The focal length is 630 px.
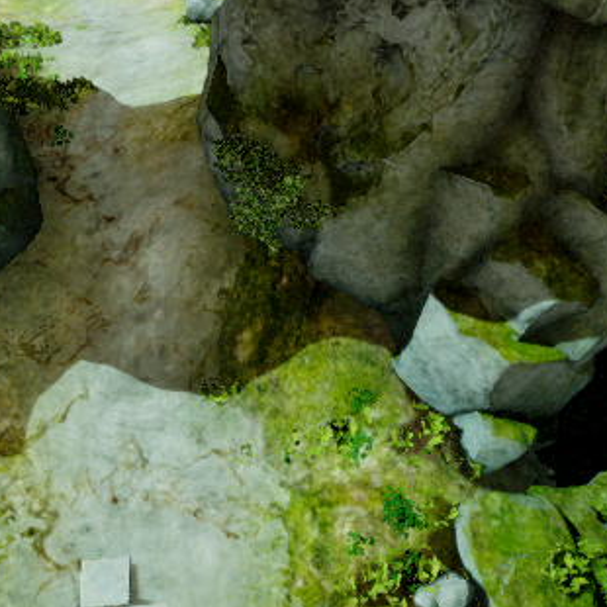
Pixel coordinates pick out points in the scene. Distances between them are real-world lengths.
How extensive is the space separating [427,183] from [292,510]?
6.30m

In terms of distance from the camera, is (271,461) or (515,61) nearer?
(515,61)

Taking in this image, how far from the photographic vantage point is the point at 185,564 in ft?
35.6

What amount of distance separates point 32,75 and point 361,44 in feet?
34.0

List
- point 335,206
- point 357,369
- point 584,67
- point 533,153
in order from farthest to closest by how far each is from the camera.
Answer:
point 357,369 > point 335,206 > point 533,153 > point 584,67

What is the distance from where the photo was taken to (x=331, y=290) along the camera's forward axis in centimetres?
1185

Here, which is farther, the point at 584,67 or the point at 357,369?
the point at 357,369

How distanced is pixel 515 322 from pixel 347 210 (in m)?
3.35

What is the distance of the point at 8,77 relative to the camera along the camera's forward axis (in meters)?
16.3

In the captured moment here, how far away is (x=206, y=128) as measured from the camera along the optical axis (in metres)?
10.7

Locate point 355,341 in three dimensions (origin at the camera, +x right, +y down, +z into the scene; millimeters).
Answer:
(968, 741, 11793)

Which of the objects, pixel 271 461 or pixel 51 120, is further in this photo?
pixel 51 120

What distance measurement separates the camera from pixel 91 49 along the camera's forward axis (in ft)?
57.2

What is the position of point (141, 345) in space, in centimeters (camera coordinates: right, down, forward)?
(-322, 86, 1238)

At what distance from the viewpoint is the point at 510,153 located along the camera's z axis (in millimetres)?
10004

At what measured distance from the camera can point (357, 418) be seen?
11.9m

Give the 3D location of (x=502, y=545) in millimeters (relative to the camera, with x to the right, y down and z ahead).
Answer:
(3475, 4256, 10887)

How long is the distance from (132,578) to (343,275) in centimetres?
648

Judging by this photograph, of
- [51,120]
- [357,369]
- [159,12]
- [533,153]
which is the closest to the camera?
[533,153]

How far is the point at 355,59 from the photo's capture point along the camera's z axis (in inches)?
399

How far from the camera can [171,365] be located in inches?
490

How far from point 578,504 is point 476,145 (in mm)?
7306

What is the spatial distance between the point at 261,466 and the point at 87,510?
3.25m
